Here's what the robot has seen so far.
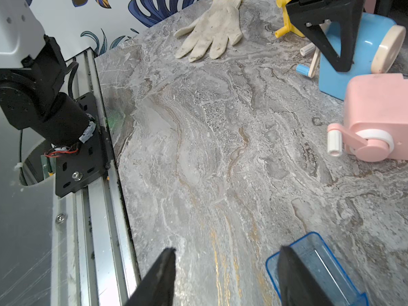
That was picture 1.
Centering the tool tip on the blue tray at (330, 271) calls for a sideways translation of 0.08 m to the right.
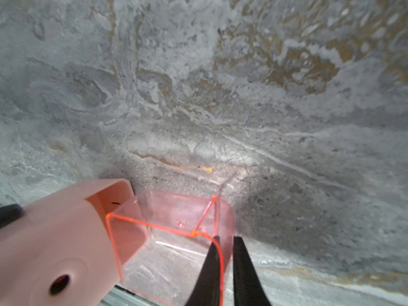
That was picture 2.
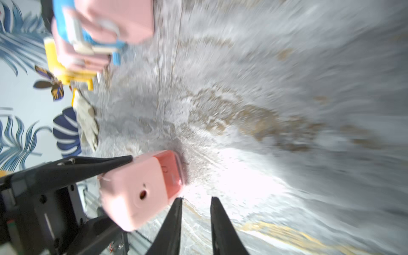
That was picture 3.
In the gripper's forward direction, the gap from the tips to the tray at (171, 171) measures 0.07 m.
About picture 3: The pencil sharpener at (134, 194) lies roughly 0.08 m from the fingertips.
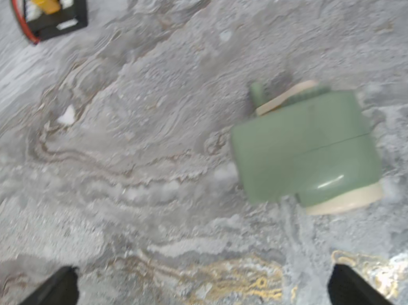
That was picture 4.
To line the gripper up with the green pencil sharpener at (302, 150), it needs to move 0.06 m to the right.
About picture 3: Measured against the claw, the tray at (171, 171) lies left.
